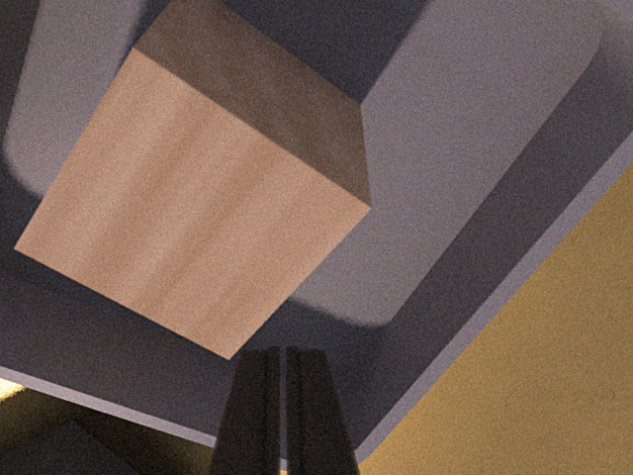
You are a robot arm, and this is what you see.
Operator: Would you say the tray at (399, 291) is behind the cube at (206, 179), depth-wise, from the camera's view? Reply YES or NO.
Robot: YES
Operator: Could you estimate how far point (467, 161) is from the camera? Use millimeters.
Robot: 187
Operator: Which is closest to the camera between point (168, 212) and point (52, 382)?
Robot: point (168, 212)
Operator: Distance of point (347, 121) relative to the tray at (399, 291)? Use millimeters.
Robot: 75
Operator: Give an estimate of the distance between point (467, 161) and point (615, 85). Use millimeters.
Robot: 46
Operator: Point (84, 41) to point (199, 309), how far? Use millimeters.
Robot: 80
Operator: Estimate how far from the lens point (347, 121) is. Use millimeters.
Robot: 161
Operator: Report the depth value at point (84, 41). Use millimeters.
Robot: 169
